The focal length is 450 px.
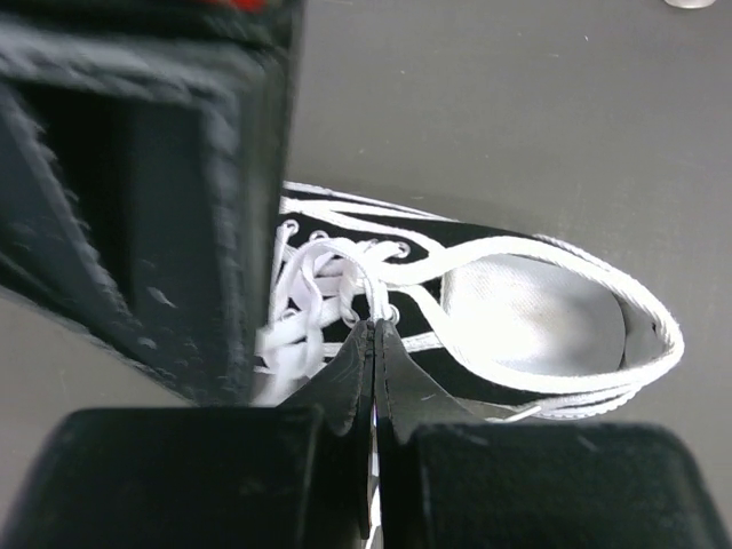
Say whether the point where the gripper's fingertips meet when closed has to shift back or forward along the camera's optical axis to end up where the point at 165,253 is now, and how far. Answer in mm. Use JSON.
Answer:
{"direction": "back", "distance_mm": 77}

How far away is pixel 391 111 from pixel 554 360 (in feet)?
0.53

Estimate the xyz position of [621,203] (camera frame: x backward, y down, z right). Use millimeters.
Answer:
(-244, -40, 137)

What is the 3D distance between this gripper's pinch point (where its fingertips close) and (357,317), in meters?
0.01

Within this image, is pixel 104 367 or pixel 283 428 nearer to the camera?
pixel 283 428

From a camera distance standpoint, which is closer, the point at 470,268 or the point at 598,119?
the point at 470,268

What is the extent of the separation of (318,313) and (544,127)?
0.18 metres

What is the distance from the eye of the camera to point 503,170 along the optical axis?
0.819 feet

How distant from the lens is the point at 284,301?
0.16 m

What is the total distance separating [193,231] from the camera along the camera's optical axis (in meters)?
0.07

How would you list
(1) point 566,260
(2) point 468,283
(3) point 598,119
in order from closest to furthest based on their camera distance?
(1) point 566,260 → (2) point 468,283 → (3) point 598,119

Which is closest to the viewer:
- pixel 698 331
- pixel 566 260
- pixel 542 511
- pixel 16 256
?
pixel 542 511

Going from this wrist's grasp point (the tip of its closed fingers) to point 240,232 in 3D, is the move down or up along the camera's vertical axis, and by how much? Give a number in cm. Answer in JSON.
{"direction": "up", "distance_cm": 2.5}

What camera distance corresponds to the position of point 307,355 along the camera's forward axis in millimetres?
163

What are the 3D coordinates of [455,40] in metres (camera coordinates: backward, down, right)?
(-0.265, -0.140, 0.050)

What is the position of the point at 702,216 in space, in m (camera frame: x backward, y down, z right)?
(-0.241, -0.032, 0.180)

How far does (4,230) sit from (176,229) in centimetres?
2.8

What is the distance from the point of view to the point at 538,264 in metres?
0.20

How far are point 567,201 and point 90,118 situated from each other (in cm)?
23.8

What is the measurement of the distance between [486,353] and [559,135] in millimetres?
138

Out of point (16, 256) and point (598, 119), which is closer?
point (16, 256)

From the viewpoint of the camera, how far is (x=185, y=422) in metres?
0.03

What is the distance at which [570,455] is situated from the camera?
0.105 ft

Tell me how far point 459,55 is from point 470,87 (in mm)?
22

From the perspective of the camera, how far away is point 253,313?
3.15 inches

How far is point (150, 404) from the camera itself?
0.23 meters

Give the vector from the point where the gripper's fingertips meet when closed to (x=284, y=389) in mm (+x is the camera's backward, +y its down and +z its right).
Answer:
(-13, 22, -33)
